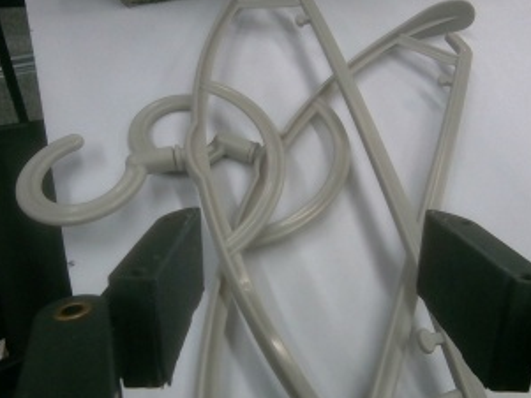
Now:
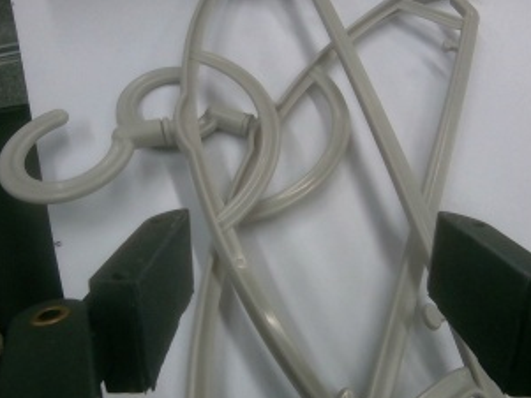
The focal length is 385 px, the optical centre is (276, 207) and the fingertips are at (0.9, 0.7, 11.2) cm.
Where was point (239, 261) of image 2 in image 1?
[244, 284]
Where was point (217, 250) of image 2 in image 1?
[224, 273]
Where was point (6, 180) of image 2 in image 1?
[24, 202]
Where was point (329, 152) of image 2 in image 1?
[330, 180]
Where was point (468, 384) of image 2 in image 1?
out of view
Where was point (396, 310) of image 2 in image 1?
[392, 334]
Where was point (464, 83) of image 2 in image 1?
[459, 115]
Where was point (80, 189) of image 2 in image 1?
[93, 212]
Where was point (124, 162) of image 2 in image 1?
[137, 188]
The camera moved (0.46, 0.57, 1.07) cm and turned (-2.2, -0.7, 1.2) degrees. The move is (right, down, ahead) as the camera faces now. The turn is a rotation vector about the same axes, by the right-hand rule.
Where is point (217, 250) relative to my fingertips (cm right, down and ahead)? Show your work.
Same point in image 1: (224, 273)
Lens distortion: small
With the camera's turn undone = (224, 273) rotated by (2.2, 0.7, -1.2) degrees = (230, 259)
Shift in x = 230 − 217 = 13 px
Pixels from centre = 230 − 276 = -46 px
Depth = (focal length × move right − pixels from centre × move ahead) ÷ shift = (385 × 0.46 − (-46) × 1.07) ÷ 13 = (177.1 − (-49.22)) ÷ 13 = 226.32 ÷ 13 = 17.4 cm
Right of the camera = (x − centre x) × depth ÷ focal length = (217 − 276) × 17.4 ÷ 385 = -2.7 cm
Down from the camera = (y − centre y) × depth ÷ focal length = (250 − 207) × 17.4 ÷ 385 = 1.9 cm
From the fingertips = (right, down, depth) − fingertips = (-2.7, 1.9, 17.4) − (0.9, 0.7, 11.2) = (-3.6, 1.2, 6.2) cm
Between the fingers? no
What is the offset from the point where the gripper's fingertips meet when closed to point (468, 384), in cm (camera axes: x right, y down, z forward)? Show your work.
Same point in image 1: out of view, so can't triangulate
Depth ≈ 15.2 cm
Right of the camera ≈ 7.7 cm
Down from the camera ≈ 7.1 cm
From the fingertips = (right, down, depth) − fingertips = (7.7, 7.1, 15.2) − (0.9, 0.7, 11.2) = (6.8, 6.4, 4.0) cm
Between the fingers? no
